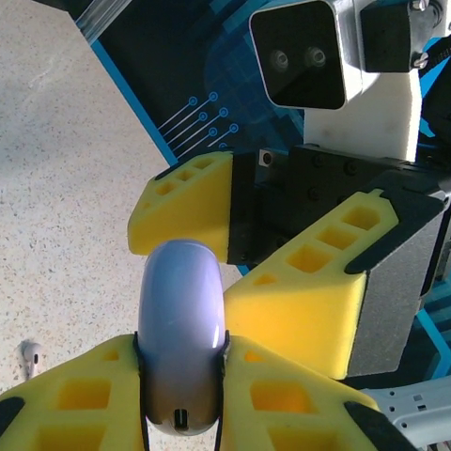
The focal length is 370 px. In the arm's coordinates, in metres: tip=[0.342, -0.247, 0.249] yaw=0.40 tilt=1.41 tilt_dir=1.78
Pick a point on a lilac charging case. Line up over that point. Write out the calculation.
Lilac charging case: pixel (179, 319)
Going straight down, the gripper lands: left of the picture
Error right in the picture ≈ -0.016 m, after correcting for the viewing angle (in raw pixels, the point is right of the landing spot)
Error up in the picture ≈ -0.002 m
Picture right, in the arm's axes = (cos(yaw), sin(yaw)) = (cos(0.40), sin(0.40)) = (0.921, 0.389)
Picture up, in the arm's axes = (-sin(yaw), cos(yaw)) = (-0.389, 0.921)
Move = error right × picture right + error up × picture up = -0.016 × (0.921, 0.389) + (-0.002) × (-0.389, 0.921) = (-0.014, -0.008) m
Target = tip + move = (0.342, -0.247) + (-0.014, -0.008) = (0.328, -0.255) m
Length of the move = √((-0.014)² + (-0.008)²) = 0.016 m
Lined up before moving (within 0.02 m)? 0.016 < 0.02, so yes
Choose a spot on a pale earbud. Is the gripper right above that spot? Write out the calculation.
Pale earbud: pixel (29, 355)
Going straight down, the gripper lands: left of the picture
Error right in the picture ≈ 0.060 m
Error up in the picture ≈ 0.108 m
Picture right, in the arm's axes = (cos(yaw), sin(yaw)) = (cos(0.40), sin(0.40)) = (0.921, 0.389)
Picture up, in the arm's axes = (-sin(yaw), cos(yaw)) = (-0.389, 0.921)
Move = error right × picture right + error up × picture up = 0.060 × (0.921, 0.389) + 0.108 × (-0.389, 0.921) = (0.013, 0.123) m
Target = tip + move = (0.342, -0.247) + (0.013, 0.123) = (0.355, -0.124) m
Length of the move = √(0.013² + 0.123²) = 0.124 m
Lined up (within 0.02 m)? 0.124 ≥ 0.02, so no
